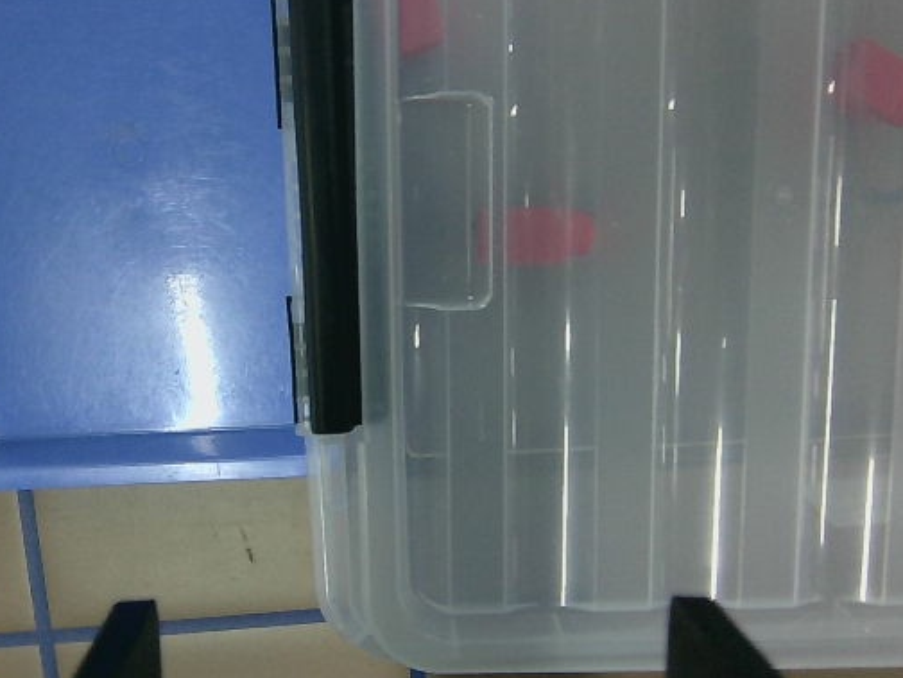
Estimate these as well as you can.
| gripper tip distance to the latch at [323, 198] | 19.3 cm |
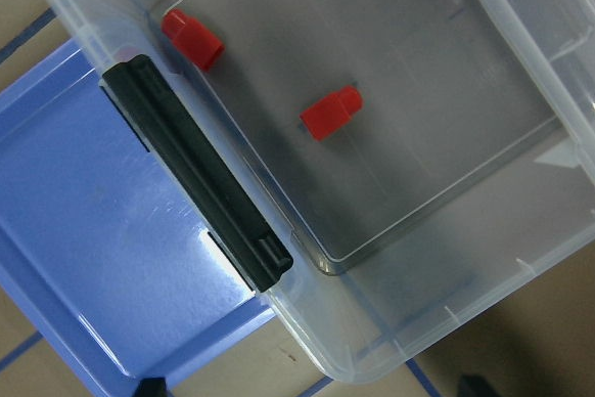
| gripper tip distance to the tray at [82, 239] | 40.4 cm |
